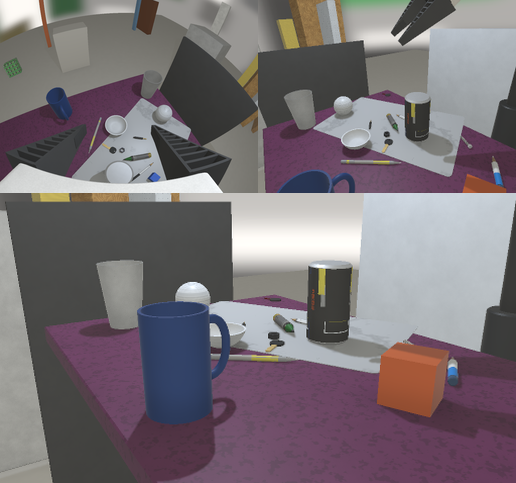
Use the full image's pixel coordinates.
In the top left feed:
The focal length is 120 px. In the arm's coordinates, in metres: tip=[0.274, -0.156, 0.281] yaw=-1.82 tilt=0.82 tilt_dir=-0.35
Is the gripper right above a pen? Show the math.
Pen: pixel (95, 134)
Where the gripper would land if lowered straight down: (113, 158)
Gap right in the picture ≈ -0.069 m
Gap up in the picture ≈ 0.080 m
Picture right, in the arm's axes = (cos(yaw), sin(yaw)) = (cos(-1.82), sin(-1.82)) = (-0.247, -0.969)
Picture up, in the arm's axes = (-sin(yaw), cos(yaw)) = (0.969, -0.247)
Move = gap right × picture right + gap up × picture up = -0.069 × (-0.247, -0.969) + 0.080 × (0.969, -0.247) = (0.095, 0.047) m
Target = tip + move = (0.274, -0.156) + (0.095, 0.047) = (0.369, -0.109) m
Distance to move = √(0.095² + 0.047²) = 0.106 m
Lined up (within 0.02 m)? 0.106 ≥ 0.02, so no
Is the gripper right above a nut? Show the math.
Nut: pixel (122, 148)
Where the gripper would land if lowered straight down: (113, 158)
Gap right in the picture ≈ 0.027 m
Gap up in the picture ≈ 0.036 m
Picture right, in the arm's axes = (cos(yaw), sin(yaw)) = (cos(-1.82), sin(-1.82)) = (-0.247, -0.969)
Picture up, in the arm's axes = (-sin(yaw), cos(yaw)) = (0.969, -0.247)
Move = gap right × picture right + gap up × picture up = 0.027 × (-0.247, -0.969) + 0.036 × (0.969, -0.247) = (0.028, -0.035) m
Target = tip + move = (0.274, -0.156) + (0.028, -0.035) = (0.302, -0.191) m
Distance to move = √(0.028² + (-0.035)²) = 0.045 m
Lined up (within 0.02 m)? 0.045 ≥ 0.02, so no
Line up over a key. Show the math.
Key: pixel (110, 149)
Where the gripper would land if lowered straight down: (113, 158)
Gap right in the picture ≈ -0.012 m
Gap up in the picture ≈ 0.032 m
Picture right, in the arm's axes = (cos(yaw), sin(yaw)) = (cos(-1.82), sin(-1.82)) = (-0.247, -0.969)
Picture up, in the arm's axes = (-sin(yaw), cos(yaw)) = (0.969, -0.247)
Move = gap right × picture right + gap up × picture up = -0.012 × (-0.247, -0.969) + 0.032 × (0.969, -0.247) = (0.034, 0.004) m
Target = tip + move = (0.274, -0.156) + (0.034, 0.004) = (0.308, -0.152) m
Distance to move = √(0.034² + 0.004²) = 0.034 m
Lined up already (within 0.02 m)? 0.034 ≥ 0.02, so no
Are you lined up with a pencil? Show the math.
Pencil: pixel (141, 172)
Where the gripper would land if lowered straight down: (113, 158)
Gap right in the picture ≈ 0.091 m
Gap up in the picture ≈ -0.046 m
Picture right, in the arm's axes = (cos(yaw), sin(yaw)) = (cos(-1.82), sin(-1.82)) = (-0.247, -0.969)
Picture up, in the arm's axes = (-sin(yaw), cos(yaw)) = (0.969, -0.247)
Move = gap right × picture right + gap up × picture up = 0.091 × (-0.247, -0.969) + (-0.046) × (0.969, -0.247) = (-0.067, -0.077) m
Target = tip + move = (0.274, -0.156) + (-0.067, -0.077) = (0.207, -0.233) m
Distance to move = √((-0.067)² + (-0.077)²) = 0.102 m
Lined up (within 0.02 m)? 0.102 ≥ 0.02, so no
